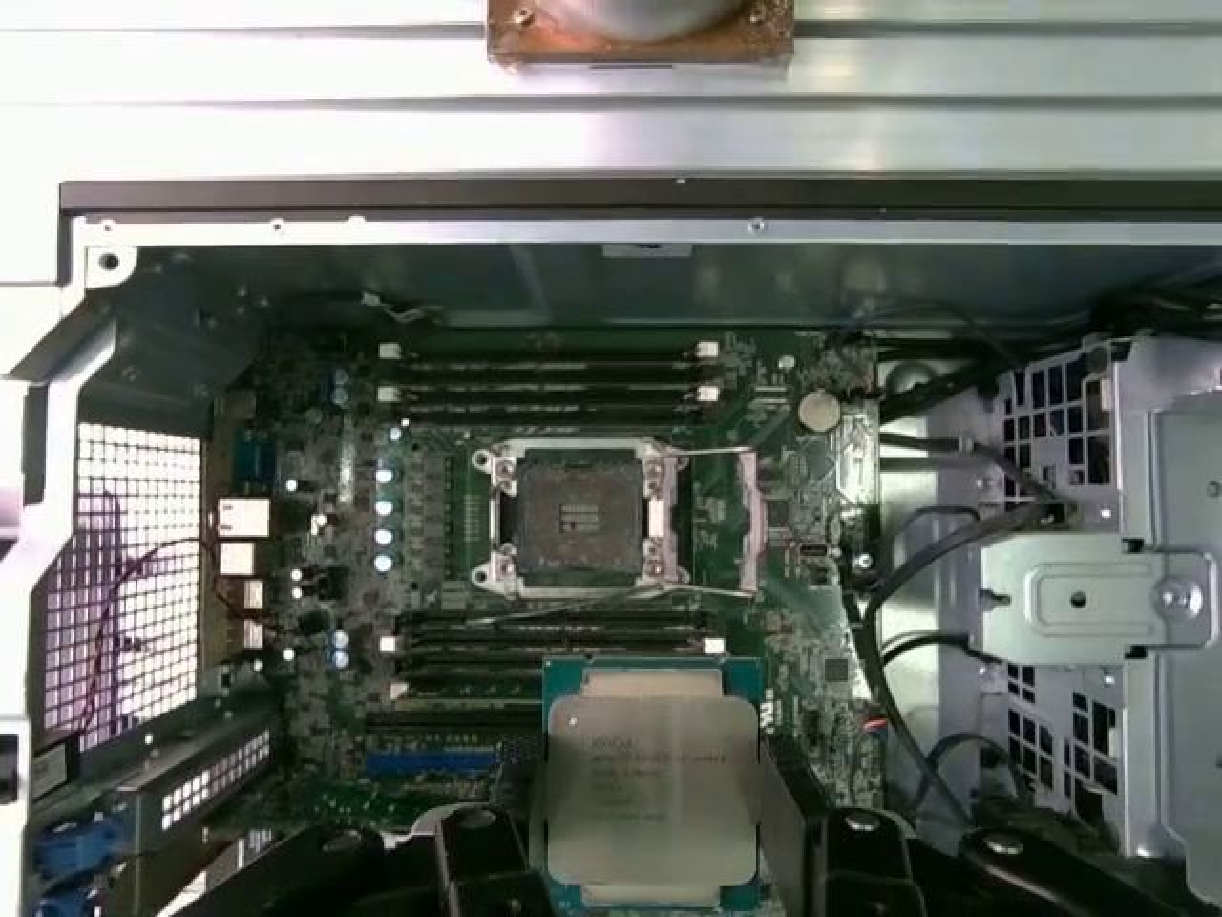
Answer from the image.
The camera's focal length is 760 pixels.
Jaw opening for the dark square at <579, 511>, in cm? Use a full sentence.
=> The real width of the dark square at <579, 511> is roughly 6.0 cm.
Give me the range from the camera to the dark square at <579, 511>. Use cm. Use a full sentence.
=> The camera sees the dark square at <579, 511> at a depth of 36.0 cm.
